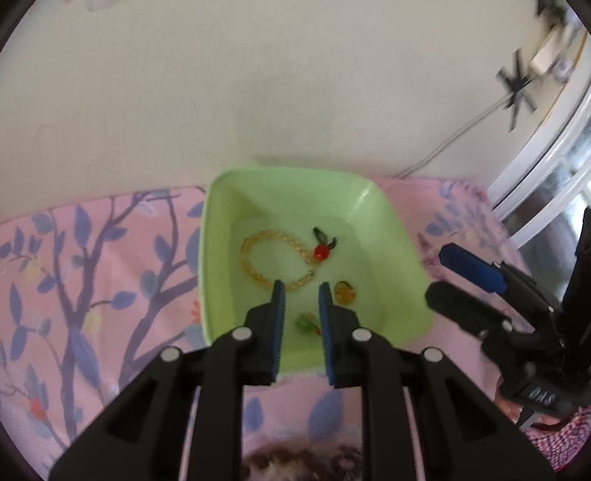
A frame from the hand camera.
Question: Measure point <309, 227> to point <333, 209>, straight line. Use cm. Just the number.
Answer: 3.5

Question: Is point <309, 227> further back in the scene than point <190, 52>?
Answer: yep

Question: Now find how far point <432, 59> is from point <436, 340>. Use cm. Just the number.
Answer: 29.6

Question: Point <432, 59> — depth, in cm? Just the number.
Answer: 15.3

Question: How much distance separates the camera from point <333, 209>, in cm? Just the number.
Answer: 25.0

